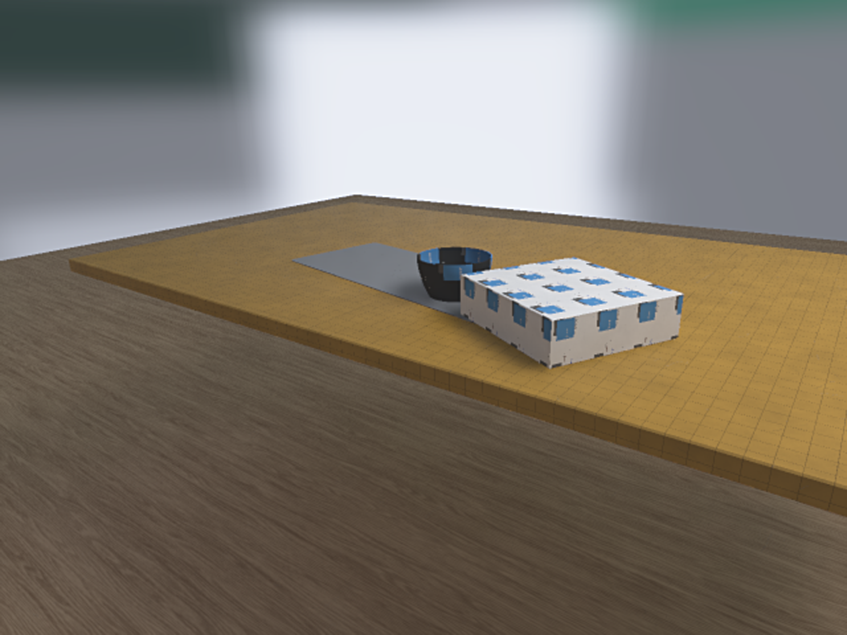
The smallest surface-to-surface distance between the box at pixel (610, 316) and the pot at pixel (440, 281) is 31 mm.
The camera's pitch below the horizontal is 20 degrees.
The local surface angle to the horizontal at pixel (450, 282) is 75 degrees.
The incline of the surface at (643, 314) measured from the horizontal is 90 degrees.
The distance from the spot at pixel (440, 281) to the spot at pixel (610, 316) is 287 mm.
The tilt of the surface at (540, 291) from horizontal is 0 degrees.
